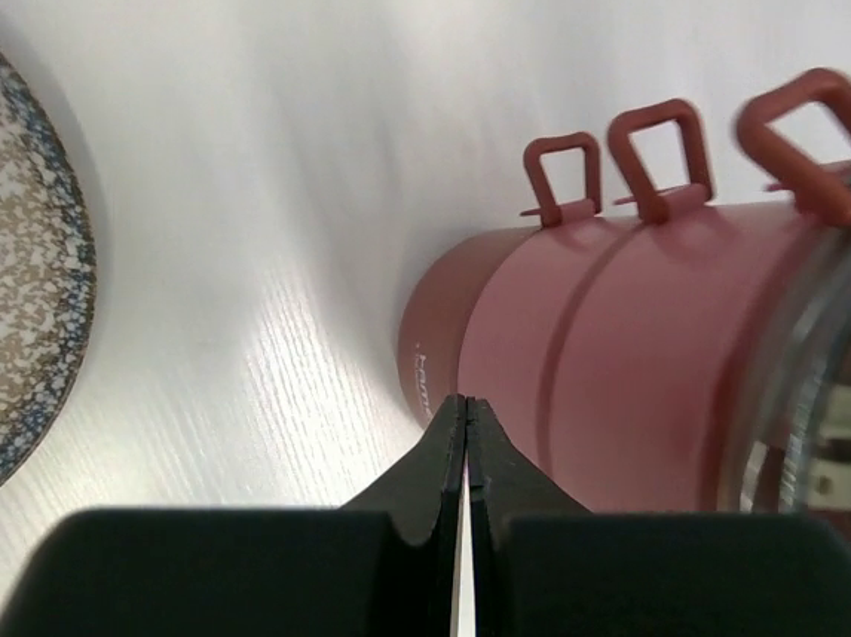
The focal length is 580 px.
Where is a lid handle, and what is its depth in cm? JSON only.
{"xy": [655, 202], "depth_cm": 20.2}
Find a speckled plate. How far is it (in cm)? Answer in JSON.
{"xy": [48, 251], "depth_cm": 24.5}
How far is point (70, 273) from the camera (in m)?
0.247
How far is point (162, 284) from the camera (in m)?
0.277
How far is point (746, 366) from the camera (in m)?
0.134
